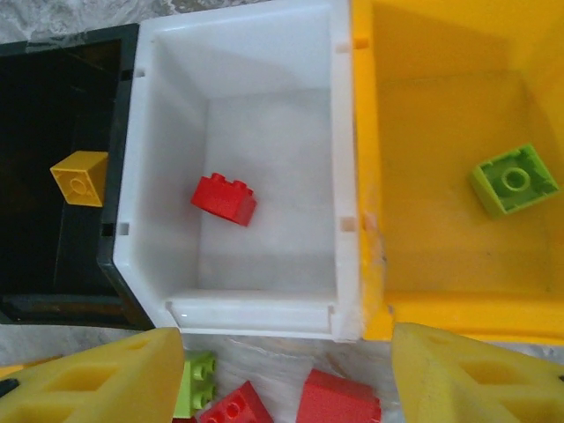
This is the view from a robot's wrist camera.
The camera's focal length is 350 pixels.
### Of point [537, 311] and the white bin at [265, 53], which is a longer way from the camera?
white bin at [265, 53]

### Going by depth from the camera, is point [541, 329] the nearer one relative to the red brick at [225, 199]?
yes

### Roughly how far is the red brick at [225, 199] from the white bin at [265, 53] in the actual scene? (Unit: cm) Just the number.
9.4

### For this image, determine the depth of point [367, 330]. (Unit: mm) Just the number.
176

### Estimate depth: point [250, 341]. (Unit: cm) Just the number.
22.8

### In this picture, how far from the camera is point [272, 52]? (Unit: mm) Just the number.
212

